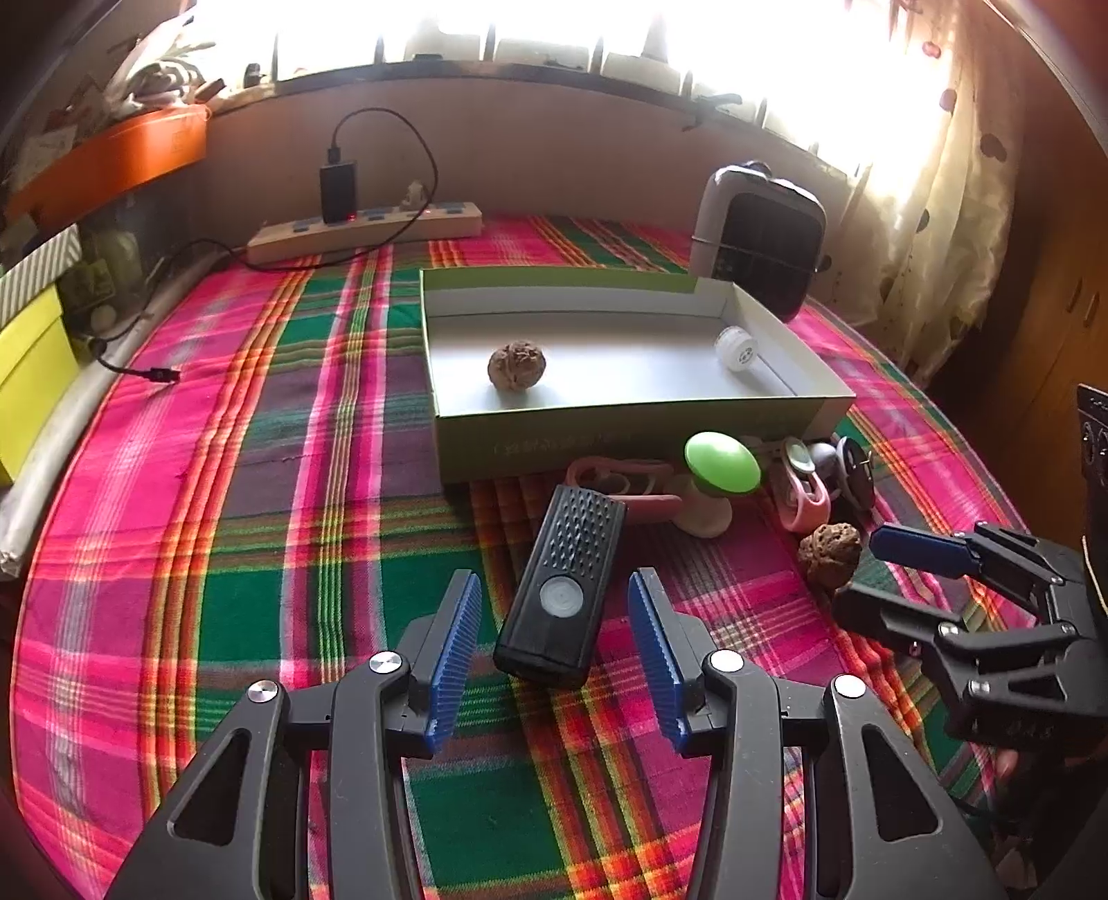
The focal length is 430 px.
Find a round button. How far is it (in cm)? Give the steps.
Position in the image: (565, 596)
Endpoints: (539, 597), (583, 597)
Size in pixels = 583 − 539 = 44 px
Actual size ≈ 1.3 cm
Distance from the camera = focal length × actual size ÷ size in pixels = 430 × 1.3 ÷ 44 = 12.7 cm
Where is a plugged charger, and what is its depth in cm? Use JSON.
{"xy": [338, 192], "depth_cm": 33.0}
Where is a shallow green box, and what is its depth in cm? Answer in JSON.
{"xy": [624, 416], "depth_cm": 16.7}
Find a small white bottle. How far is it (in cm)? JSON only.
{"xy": [738, 348], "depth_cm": 25.0}
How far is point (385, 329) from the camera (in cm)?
24.5
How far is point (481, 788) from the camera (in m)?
0.096
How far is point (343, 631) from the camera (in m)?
0.123
